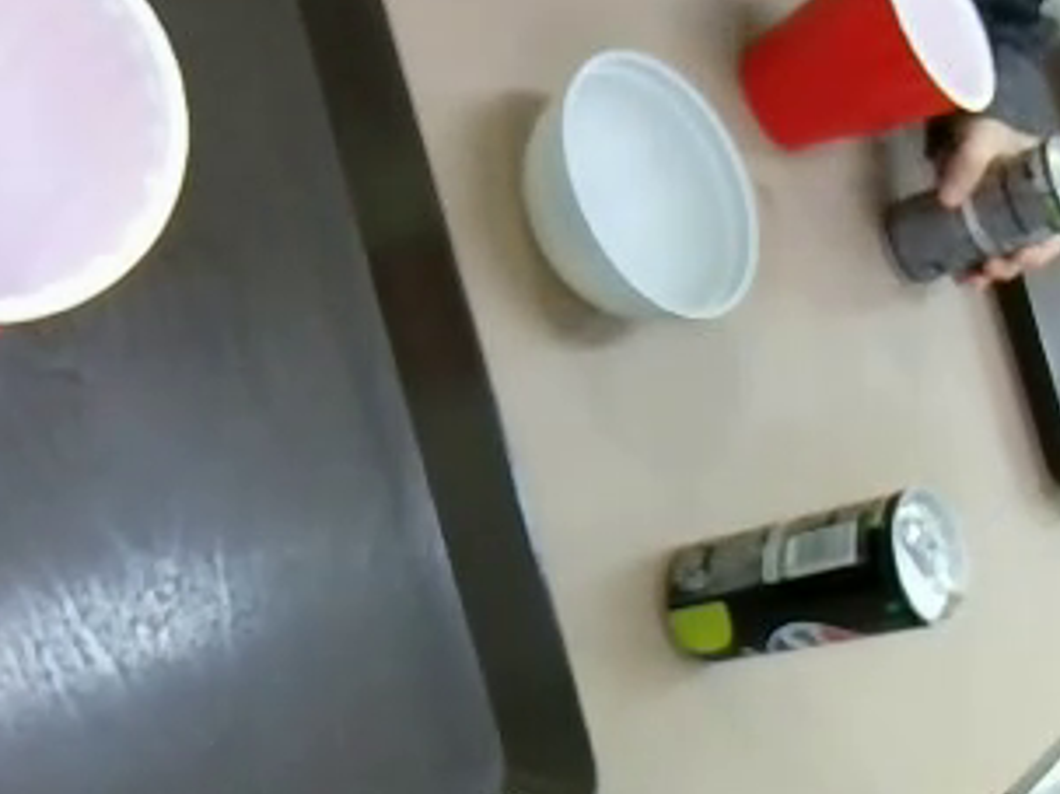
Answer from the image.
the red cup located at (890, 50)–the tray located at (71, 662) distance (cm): 45.5
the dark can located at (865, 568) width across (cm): 4.7
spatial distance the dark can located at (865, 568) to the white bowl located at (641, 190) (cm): 21.6
